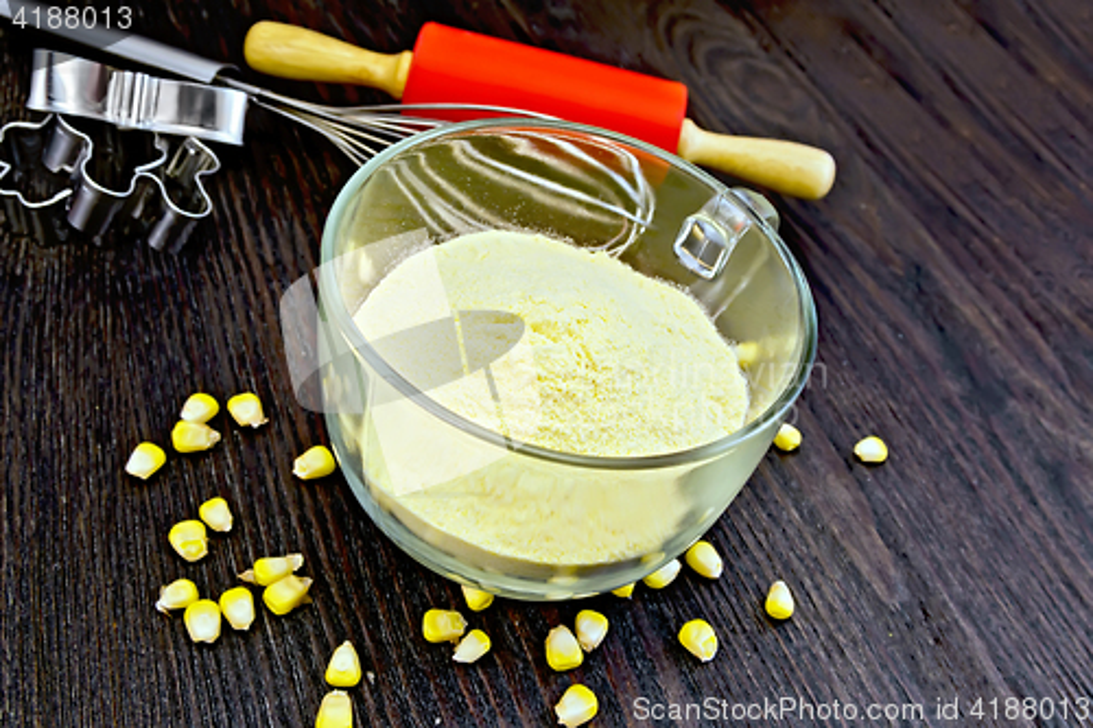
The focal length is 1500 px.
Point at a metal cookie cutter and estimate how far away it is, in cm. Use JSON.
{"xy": [136, 99], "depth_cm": 50.9}
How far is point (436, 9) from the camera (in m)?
0.588
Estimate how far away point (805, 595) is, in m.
0.439
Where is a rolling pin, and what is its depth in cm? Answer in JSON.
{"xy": [541, 92], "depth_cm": 51.6}
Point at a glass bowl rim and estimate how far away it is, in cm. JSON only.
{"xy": [525, 447], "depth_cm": 35.6}
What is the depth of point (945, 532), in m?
0.459
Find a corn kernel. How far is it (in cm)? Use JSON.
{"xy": [272, 569], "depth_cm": 41.5}
